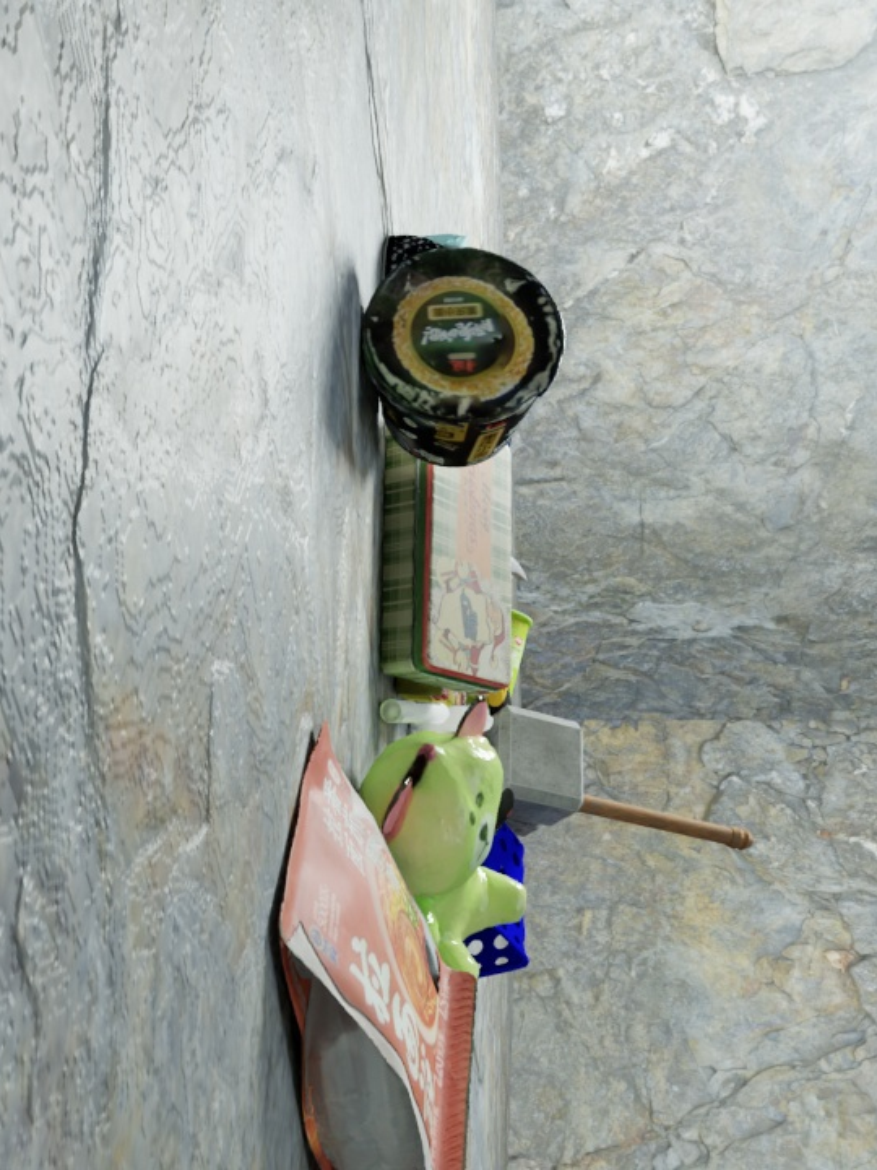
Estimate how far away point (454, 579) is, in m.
1.11
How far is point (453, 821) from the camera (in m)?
0.93
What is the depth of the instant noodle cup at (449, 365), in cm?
105.5
